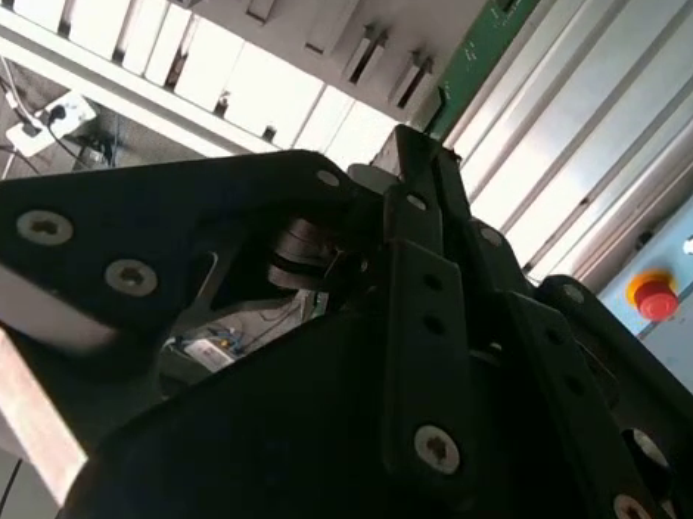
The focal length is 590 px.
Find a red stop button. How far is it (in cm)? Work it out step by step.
Location: (656, 300)
Opposite edges: (646, 281), (664, 318)
Size in pixels = sqrt((664 - 646)**2 + (318 - 281)**2) = 41 px
Physical size ~ 3.0 cm
Depth = focal length * physical size / size in pixels = 590 * 3.0 / 41 = 43.2 cm
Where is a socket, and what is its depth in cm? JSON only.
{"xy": [80, 114], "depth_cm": 132.5}
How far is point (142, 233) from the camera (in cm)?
8.2
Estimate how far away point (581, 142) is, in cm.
42.9
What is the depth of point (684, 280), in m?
0.439
